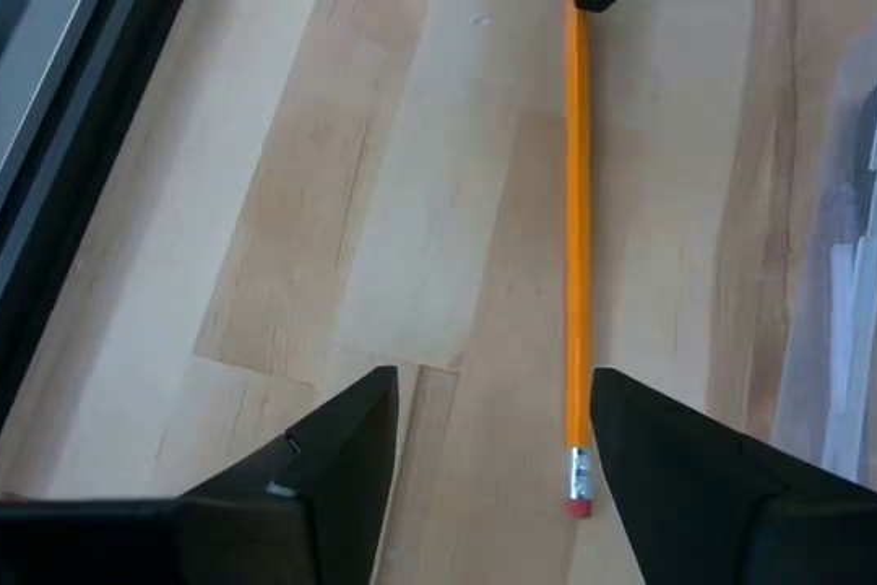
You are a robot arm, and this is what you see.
Prompt: How far sideways must you move the gripper to be aligned with the orange pencil?
A) 35 mm right
B) 35 mm left
Response: A

Prompt: camera to the orange pencil distance pls
A) 123 mm
B) 267 mm
C) 182 mm
Response: C

Prompt: Q: Based on the wrist camera image, which vertical direction must the end effector shift to point directly at the orange pencil?
A) up
B) down
Response: A

